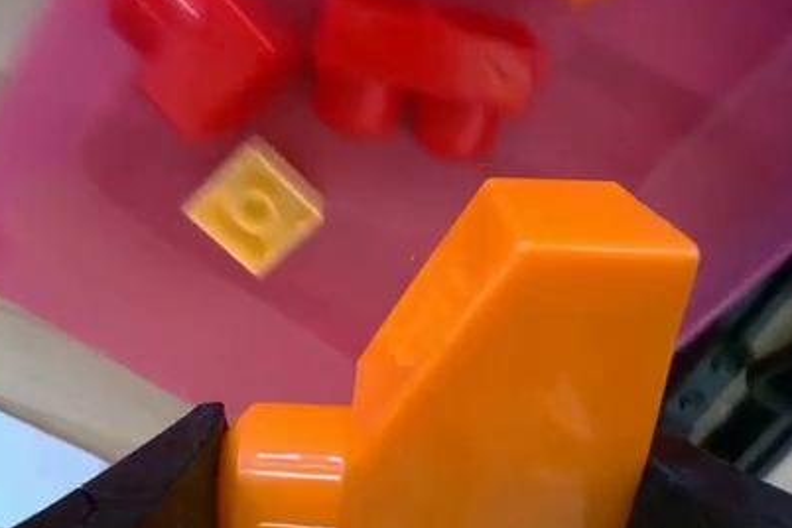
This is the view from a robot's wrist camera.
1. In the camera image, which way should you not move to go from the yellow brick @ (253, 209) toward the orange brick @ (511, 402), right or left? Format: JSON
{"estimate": "left"}
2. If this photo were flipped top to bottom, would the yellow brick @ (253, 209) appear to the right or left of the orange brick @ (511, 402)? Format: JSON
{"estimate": "left"}
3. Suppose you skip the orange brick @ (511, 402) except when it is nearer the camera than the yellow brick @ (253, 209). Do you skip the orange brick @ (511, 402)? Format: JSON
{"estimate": "no"}
